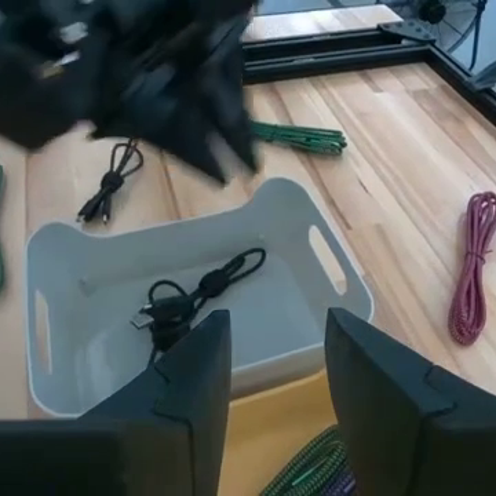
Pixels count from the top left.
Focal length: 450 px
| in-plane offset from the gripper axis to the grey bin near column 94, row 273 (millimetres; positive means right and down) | -121, 79 |
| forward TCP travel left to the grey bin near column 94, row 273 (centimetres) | 21.5 |
